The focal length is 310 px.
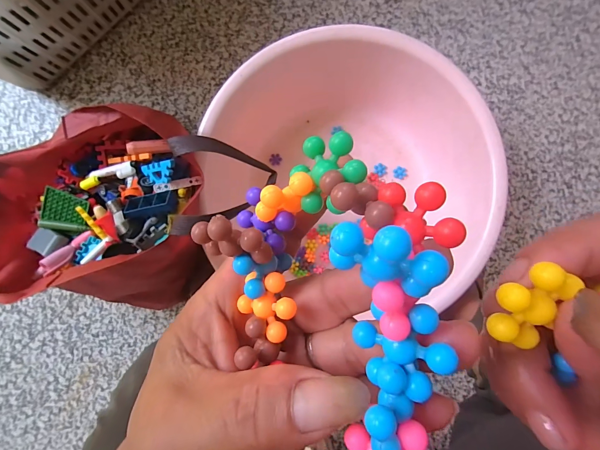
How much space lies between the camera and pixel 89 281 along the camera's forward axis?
0.47 meters

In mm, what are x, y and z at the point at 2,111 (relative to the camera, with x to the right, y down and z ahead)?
(-665, -254, 689)

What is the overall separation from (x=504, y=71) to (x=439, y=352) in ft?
2.63

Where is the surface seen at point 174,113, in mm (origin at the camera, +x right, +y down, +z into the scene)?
(-275, -244, 675)

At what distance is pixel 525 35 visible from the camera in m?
0.67

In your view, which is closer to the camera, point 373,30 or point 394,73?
point 373,30

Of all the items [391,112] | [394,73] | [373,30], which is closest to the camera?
[373,30]

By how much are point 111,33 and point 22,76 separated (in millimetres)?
201

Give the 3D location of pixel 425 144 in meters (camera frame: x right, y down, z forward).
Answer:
(0.246, -0.159, 0.606)

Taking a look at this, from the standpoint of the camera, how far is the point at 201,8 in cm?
67.6

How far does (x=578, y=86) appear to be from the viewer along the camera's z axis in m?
0.67

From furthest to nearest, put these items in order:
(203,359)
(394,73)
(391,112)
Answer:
(391,112) > (394,73) > (203,359)

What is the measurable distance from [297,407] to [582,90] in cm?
91.4

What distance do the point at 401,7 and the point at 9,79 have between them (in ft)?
2.67

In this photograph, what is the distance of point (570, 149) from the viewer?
0.66 m

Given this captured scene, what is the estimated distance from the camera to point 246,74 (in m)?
0.50

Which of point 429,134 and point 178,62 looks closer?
point 429,134

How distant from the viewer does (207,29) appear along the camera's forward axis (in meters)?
0.68

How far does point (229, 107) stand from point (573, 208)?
28.88 inches

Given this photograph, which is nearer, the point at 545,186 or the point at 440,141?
the point at 440,141

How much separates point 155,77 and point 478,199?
70.9cm

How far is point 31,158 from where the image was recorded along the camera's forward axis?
43.2 centimetres

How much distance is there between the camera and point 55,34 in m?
0.58
